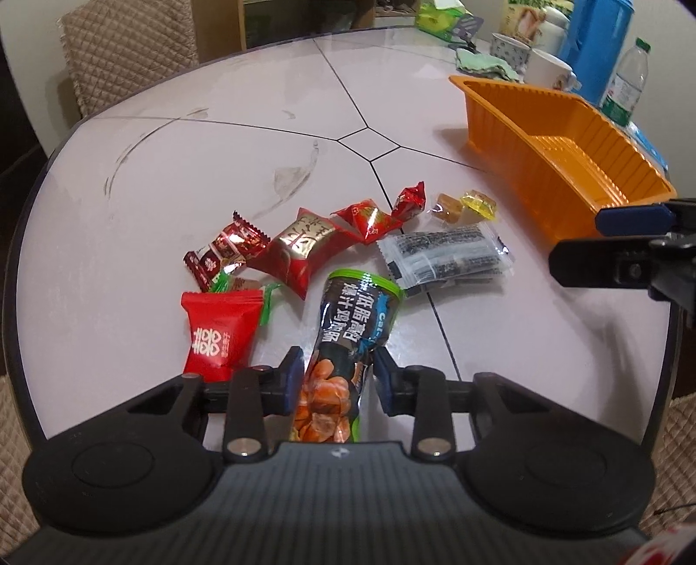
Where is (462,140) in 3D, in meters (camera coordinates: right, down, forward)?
(0.136, -0.149, 0.320)

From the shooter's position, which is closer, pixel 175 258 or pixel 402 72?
pixel 175 258

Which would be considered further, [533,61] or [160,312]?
[533,61]

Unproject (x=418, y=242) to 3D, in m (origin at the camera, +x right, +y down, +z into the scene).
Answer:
(0.050, -0.020, 0.203)

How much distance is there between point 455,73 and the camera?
0.455 m

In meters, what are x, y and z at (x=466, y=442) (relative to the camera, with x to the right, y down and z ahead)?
(0.071, 0.094, 0.153)

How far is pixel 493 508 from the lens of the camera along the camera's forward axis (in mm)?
40

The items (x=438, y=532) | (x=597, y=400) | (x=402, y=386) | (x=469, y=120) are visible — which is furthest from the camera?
(x=469, y=120)

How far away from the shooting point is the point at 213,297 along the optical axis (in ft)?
0.559

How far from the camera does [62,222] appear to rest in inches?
8.90

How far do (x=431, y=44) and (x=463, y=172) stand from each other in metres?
0.511

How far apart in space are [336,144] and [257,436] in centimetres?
28.0

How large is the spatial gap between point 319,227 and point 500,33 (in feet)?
2.624

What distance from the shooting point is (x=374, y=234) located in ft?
0.684

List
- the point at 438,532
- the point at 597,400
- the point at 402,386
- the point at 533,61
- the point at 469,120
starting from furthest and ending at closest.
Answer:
the point at 533,61, the point at 469,120, the point at 597,400, the point at 402,386, the point at 438,532

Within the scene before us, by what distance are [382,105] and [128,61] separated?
2.989 ft

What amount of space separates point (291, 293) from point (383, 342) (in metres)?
0.066

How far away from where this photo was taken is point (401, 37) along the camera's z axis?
1.892 feet

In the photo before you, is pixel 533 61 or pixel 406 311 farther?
pixel 533 61

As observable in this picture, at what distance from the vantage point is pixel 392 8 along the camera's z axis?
107.5 centimetres

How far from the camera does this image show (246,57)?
0.448m

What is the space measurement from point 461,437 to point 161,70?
118.1 cm

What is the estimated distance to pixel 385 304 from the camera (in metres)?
0.175
